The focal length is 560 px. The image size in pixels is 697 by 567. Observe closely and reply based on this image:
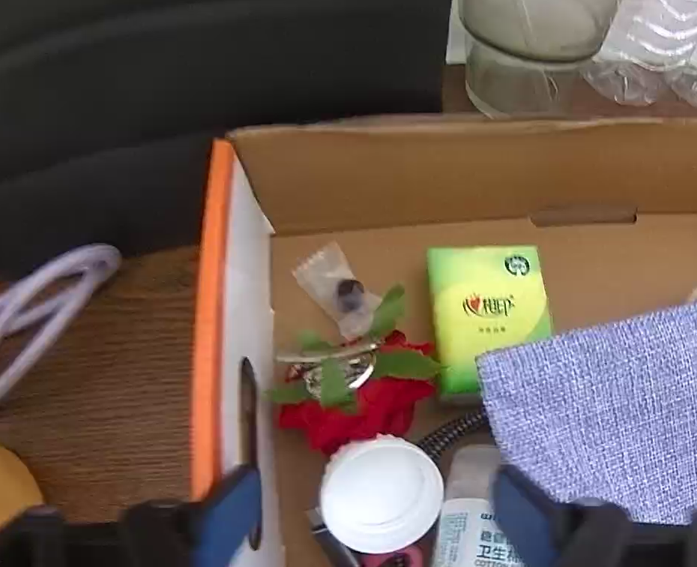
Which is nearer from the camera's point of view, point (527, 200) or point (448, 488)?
point (448, 488)

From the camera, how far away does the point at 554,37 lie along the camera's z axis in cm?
23.5

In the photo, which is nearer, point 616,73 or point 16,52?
point 16,52

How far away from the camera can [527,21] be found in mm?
232

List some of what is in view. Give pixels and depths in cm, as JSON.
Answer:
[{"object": "open cardboard box", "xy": [381, 183], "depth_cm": 23.5}, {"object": "dark chair", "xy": [119, 25], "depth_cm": 16.7}, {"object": "cotton swab tube", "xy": [468, 550], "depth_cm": 15.5}, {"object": "purple cloth pouch", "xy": [621, 423], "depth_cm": 15.4}, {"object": "red fabric flower", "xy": [366, 408], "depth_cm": 18.7}, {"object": "white round lid", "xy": [381, 490], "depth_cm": 17.3}]

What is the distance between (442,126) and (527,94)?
0.095m

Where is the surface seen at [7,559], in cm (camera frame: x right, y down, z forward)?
(-5.8, 4.4, 7.3)

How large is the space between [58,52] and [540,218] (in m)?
0.221

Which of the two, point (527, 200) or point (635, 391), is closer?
point (635, 391)

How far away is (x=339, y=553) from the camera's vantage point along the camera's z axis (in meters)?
0.179

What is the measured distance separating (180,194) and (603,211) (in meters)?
0.202

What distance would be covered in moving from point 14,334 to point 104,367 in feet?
0.197

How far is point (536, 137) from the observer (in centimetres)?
21.2

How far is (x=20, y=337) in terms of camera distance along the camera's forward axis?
252 mm

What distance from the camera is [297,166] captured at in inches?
8.76

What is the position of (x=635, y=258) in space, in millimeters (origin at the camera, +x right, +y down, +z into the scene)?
(139, -15, 248)

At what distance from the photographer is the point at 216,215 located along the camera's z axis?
19.1 cm

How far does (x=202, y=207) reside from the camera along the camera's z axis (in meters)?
0.254
